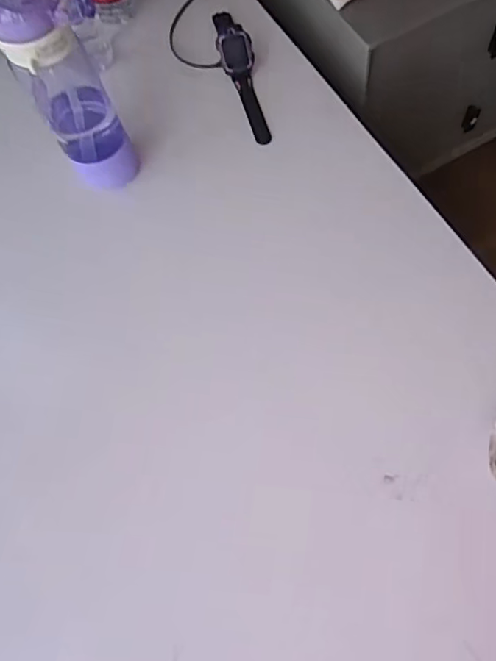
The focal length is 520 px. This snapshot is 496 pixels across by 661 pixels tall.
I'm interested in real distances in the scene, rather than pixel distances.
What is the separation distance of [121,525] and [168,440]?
244 millimetres

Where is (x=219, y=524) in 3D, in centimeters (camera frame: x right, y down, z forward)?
(-6.4, 53.1, 143.1)

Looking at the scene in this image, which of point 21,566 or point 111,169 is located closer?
point 111,169

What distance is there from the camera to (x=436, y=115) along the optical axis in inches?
34.81

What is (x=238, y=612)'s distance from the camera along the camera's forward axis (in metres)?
1.319

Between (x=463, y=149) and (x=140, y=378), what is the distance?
3.324ft

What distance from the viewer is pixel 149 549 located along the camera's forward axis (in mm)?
1379

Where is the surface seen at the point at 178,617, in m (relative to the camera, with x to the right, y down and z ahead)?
(-0.157, 0.701, 1.291)

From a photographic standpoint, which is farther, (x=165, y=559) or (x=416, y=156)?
(x=165, y=559)

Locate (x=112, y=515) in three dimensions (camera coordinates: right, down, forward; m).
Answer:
(-0.336, 0.483, 1.411)

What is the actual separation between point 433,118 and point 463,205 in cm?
33.9

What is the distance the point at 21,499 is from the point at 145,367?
43.6cm

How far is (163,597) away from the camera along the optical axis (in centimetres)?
131.7

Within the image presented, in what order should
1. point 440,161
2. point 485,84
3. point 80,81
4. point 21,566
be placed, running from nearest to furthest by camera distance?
point 80,81 → point 485,84 → point 440,161 → point 21,566

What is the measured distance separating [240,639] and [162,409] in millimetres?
625

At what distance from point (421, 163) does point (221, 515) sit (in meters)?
1.031

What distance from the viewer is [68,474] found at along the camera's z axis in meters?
1.428

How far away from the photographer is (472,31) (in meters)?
0.754

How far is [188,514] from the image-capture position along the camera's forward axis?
1445 mm

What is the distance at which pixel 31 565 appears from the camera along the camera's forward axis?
1.304 m

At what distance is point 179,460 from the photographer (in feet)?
4.871

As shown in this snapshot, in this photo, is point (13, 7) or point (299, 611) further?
point (299, 611)

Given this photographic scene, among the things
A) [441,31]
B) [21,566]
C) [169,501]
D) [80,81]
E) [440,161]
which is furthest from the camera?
[169,501]
